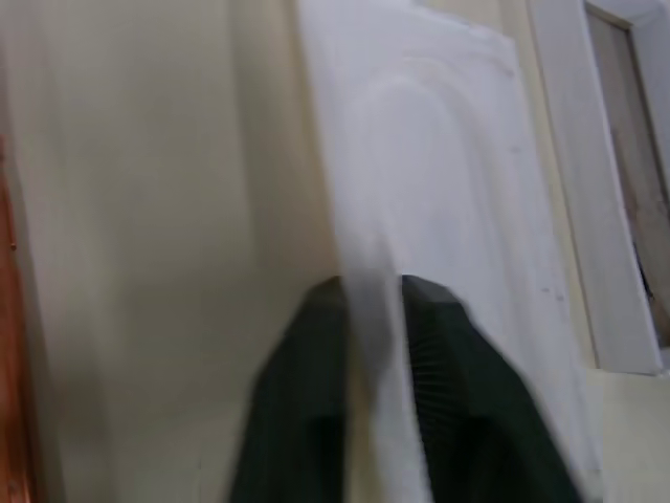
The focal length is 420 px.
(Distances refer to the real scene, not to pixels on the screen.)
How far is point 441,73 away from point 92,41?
10.3 centimetres

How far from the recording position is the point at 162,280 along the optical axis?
0.284ft

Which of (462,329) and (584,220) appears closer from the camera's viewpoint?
(462,329)

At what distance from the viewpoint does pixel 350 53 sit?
11.5cm

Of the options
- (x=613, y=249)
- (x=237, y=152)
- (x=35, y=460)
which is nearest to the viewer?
(x=35, y=460)

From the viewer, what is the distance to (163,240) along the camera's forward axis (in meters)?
0.089

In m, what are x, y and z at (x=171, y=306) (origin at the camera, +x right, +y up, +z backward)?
(-0.034, -0.011, -0.086)

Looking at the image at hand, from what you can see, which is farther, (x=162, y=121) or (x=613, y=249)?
(x=613, y=249)

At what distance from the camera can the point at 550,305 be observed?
0.146 meters

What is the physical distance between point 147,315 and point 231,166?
0.040 metres

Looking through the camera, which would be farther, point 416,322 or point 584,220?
point 584,220

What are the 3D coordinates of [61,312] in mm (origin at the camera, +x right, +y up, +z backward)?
(-51, -11, -76)

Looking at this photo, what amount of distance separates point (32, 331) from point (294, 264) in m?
0.053

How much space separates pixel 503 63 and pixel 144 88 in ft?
0.441

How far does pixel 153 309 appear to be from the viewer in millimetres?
85

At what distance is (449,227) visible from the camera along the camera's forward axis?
0.417 feet

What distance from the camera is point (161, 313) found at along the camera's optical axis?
0.279ft

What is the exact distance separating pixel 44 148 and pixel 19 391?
4.6 centimetres

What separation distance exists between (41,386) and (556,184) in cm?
20.4

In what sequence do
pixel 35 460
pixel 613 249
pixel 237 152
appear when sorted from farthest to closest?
pixel 613 249, pixel 237 152, pixel 35 460

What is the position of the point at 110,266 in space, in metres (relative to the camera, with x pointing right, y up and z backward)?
(-0.045, -0.003, -0.082)

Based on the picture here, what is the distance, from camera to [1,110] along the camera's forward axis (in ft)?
0.254

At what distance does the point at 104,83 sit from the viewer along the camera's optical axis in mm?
88
